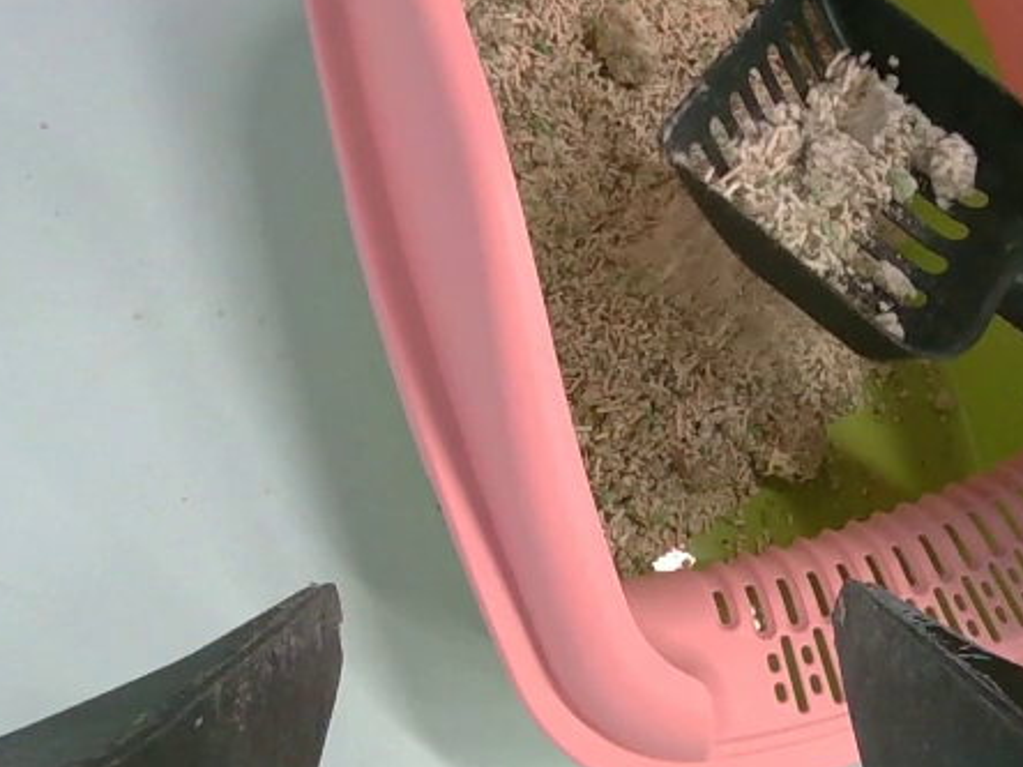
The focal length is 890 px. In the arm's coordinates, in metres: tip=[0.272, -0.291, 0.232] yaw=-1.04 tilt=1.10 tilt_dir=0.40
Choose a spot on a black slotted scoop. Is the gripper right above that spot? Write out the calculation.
Black slotted scoop: at (982, 270)
Where the gripper would land: (491, 632)
Error right in the image: about 0.144 m
Error up in the image: about 0.109 m
Image right, in the arm's axes = (cos(yaw), sin(yaw)) = (cos(-1.04), sin(-1.04)) = (0.506, -0.862)
Image up, in the arm's axes = (-sin(yaw), cos(yaw)) = (0.862, 0.506)
Move = error right * image right + error up * image up = 0.144 * (0.506, -0.862) + 0.109 * (0.862, 0.506) = (0.167, -0.069) m
Target = tip + move = (0.272, -0.291) + (0.167, -0.069) = (0.439, -0.360) m
Length of the move = sqrt(0.167^2 + (-0.069)^2) = 0.181 m
Lined up (within 0.02 m)? 0.181 >= 0.02, so no
